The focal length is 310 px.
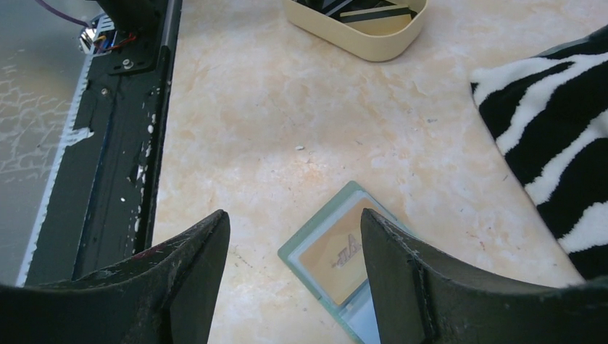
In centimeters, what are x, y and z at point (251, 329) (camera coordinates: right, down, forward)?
(-4.7, 14.0, 27.5)

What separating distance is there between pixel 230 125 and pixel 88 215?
0.188 m

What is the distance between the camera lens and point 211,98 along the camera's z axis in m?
0.400

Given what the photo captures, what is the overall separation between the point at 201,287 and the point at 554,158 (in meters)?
0.312

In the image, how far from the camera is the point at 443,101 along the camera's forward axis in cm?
34.5

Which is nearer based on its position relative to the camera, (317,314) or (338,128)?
(317,314)

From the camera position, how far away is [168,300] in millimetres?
80

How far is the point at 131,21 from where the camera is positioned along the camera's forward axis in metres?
0.445

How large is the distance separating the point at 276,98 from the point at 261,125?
0.133 feet

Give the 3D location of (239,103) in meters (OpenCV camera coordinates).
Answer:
(-0.080, -0.085, 0.390)

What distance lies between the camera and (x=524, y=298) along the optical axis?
42mm

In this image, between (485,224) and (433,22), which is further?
(433,22)

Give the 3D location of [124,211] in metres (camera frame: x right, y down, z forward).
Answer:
(-0.200, 0.044, 0.345)

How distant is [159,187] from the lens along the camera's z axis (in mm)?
354

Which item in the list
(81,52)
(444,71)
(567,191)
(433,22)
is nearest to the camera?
(567,191)

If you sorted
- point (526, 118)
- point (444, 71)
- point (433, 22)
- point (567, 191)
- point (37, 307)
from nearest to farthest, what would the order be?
point (37, 307)
point (567, 191)
point (526, 118)
point (444, 71)
point (433, 22)

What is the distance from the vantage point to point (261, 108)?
381mm

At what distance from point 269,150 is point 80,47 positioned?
14.71 inches

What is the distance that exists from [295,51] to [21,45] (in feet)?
1.510

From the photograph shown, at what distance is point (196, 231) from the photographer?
11.1 cm

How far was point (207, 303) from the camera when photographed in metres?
0.114

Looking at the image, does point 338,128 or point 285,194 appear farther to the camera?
point 338,128

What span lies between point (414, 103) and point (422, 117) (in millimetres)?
20
